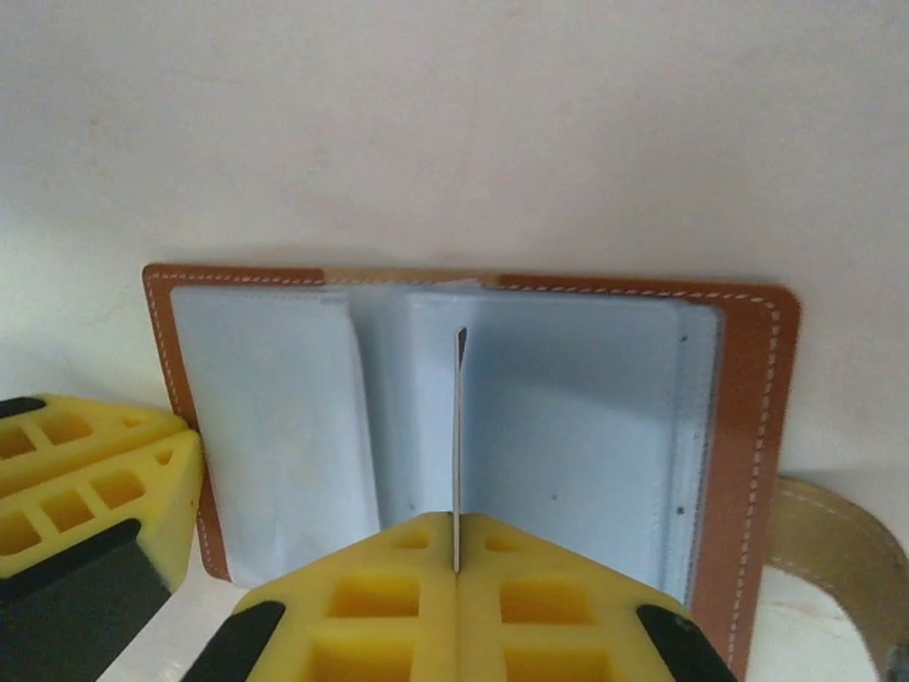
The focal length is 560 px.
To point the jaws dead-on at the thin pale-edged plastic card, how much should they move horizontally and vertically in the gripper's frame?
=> Left 0.0 cm; up 0.1 cm
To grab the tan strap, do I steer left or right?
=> Right
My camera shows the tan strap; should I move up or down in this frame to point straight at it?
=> Down
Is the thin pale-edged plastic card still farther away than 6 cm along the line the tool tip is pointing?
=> Nope
